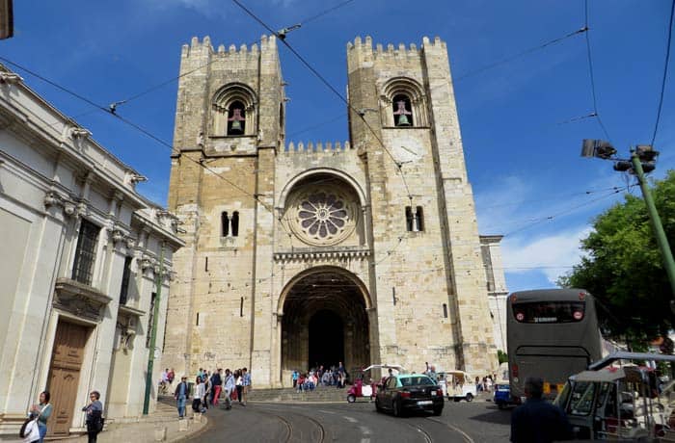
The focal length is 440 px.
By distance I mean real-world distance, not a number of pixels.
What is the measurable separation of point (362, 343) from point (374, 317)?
4.26 m

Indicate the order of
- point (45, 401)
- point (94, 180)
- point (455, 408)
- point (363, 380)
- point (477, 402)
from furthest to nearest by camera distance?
point (363, 380), point (477, 402), point (455, 408), point (94, 180), point (45, 401)

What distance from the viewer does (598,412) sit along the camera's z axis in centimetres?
706

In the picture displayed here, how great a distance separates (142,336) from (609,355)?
480 inches

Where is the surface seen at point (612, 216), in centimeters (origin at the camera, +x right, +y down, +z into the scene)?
(1306, -25, 2098)

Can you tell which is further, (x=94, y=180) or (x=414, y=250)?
(x=414, y=250)

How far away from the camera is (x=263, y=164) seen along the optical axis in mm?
24719

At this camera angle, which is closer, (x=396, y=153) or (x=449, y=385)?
(x=449, y=385)

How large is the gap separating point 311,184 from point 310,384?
11.2 meters

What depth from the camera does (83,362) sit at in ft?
34.3

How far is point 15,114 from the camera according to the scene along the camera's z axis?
8.19 m

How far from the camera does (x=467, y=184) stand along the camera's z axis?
24.0m

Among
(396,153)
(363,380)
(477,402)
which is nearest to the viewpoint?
(477,402)

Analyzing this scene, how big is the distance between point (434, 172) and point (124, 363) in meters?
18.1

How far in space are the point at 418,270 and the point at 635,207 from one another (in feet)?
33.3

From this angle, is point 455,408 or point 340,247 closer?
point 455,408

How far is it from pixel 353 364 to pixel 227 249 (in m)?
9.69

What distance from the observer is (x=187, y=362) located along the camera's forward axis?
21.0 meters

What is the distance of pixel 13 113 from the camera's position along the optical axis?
26.7 ft

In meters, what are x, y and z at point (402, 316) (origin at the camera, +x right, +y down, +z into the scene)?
(3.20, 4.67, 21.75)

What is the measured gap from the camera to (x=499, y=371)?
19438 millimetres

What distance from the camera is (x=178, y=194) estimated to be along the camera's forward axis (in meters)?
24.0

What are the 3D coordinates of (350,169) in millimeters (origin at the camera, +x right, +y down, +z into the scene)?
(742, -2997, 25219)
